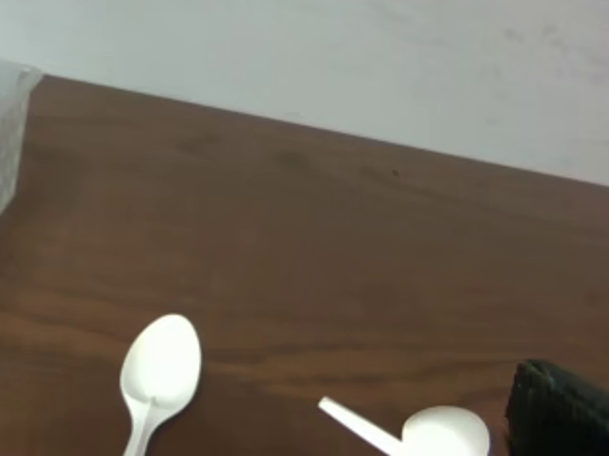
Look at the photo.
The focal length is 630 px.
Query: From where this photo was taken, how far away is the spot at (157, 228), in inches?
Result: 16.6 in
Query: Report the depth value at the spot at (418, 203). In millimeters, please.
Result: 559 mm
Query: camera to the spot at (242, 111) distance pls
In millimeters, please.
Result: 622 mm
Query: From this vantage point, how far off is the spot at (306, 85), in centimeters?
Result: 61.5 cm
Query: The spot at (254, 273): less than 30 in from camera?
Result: yes
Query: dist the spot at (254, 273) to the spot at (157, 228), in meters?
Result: 0.073 m
